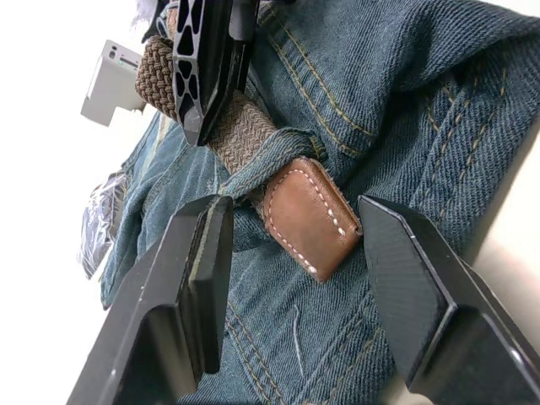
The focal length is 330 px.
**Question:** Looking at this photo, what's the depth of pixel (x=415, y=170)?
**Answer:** 0.096 metres

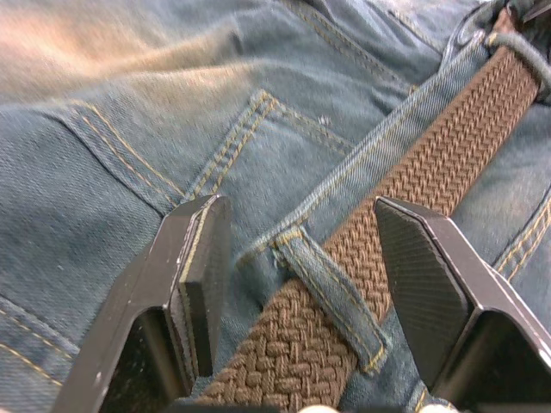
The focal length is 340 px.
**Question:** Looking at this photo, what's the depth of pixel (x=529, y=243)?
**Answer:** 0.147 metres

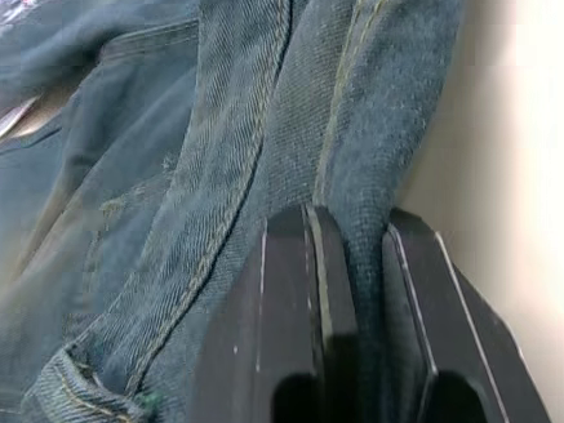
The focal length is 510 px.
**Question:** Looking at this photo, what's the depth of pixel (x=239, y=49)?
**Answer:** 0.149 metres

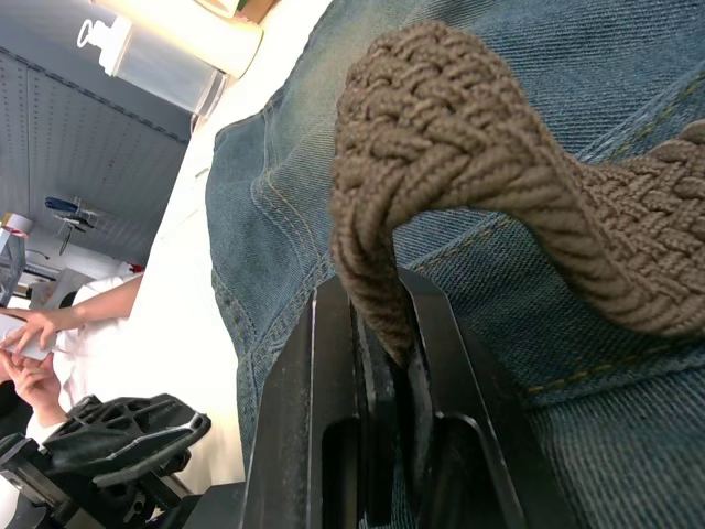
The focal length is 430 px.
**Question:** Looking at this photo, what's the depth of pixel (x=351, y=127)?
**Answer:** 0.061 metres

